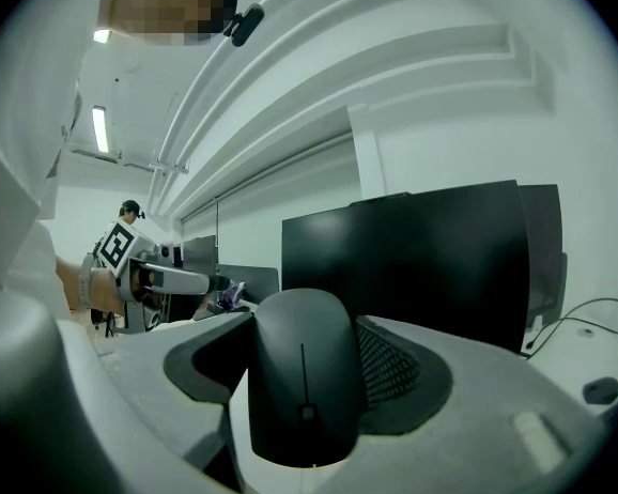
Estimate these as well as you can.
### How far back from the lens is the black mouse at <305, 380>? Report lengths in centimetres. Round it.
7 cm

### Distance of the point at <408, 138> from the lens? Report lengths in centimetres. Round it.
54 cm

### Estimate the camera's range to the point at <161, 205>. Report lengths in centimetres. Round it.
265 cm

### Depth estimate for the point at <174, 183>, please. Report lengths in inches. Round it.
77 in

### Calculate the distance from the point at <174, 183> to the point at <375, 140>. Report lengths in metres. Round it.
2.79 m

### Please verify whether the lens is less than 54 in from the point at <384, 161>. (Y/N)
Y

